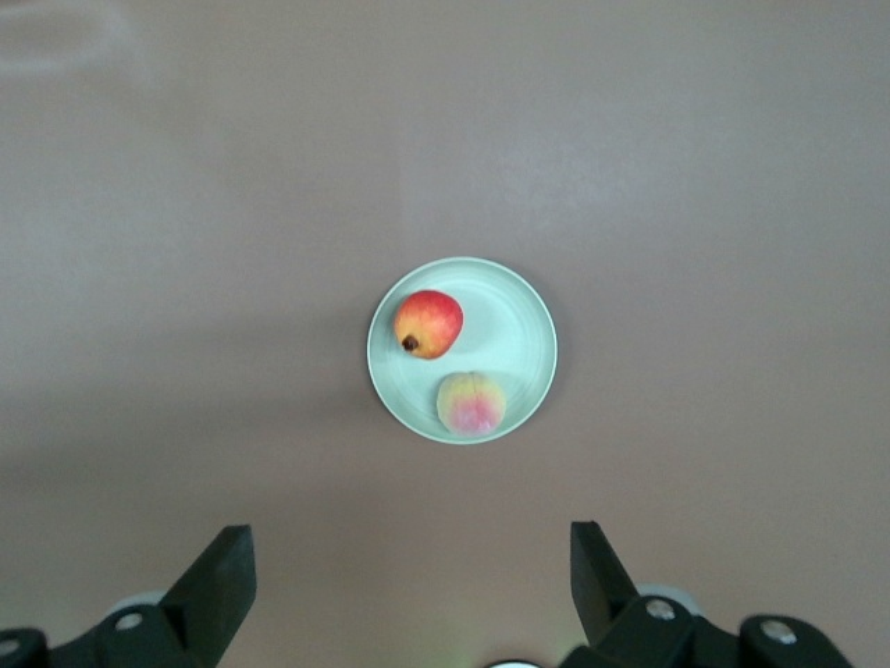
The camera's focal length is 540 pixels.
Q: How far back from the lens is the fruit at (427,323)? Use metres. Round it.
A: I'd say 0.57 m.
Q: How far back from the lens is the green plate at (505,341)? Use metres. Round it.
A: I'd say 0.65 m.
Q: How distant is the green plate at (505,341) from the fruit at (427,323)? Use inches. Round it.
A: Roughly 5 in.
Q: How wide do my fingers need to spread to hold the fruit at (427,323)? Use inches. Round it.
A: About 3 in across.
